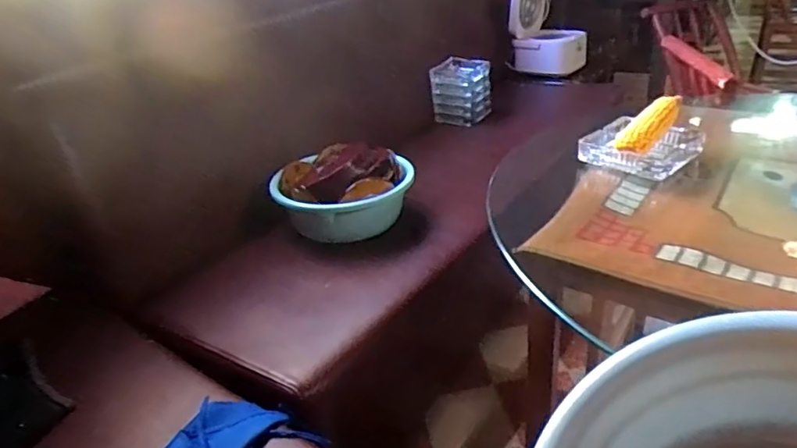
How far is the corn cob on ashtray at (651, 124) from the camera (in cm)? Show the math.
Edge pixels: (622, 151), (680, 95)
Physical size ≈ 13.1 cm
Size in the image = √((680 − 622)² + (151 − 95)²) = 81 px
Focal length ≈ 540 px
Depth = focal length × physical size ÷ size in the image = 540 × 13.1 ÷ 81 = 87.3 cm
